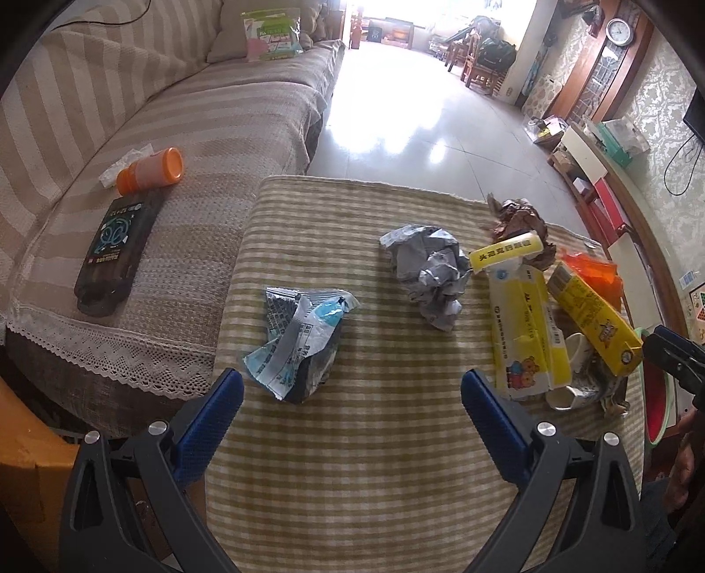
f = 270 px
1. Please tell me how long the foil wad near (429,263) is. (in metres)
Probably 0.081 m.
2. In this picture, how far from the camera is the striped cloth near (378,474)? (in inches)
I'd estimate 6.2 in.
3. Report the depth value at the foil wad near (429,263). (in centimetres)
Roughly 18.4 cm.
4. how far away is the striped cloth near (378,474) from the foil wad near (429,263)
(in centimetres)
I get 15.2 cm.
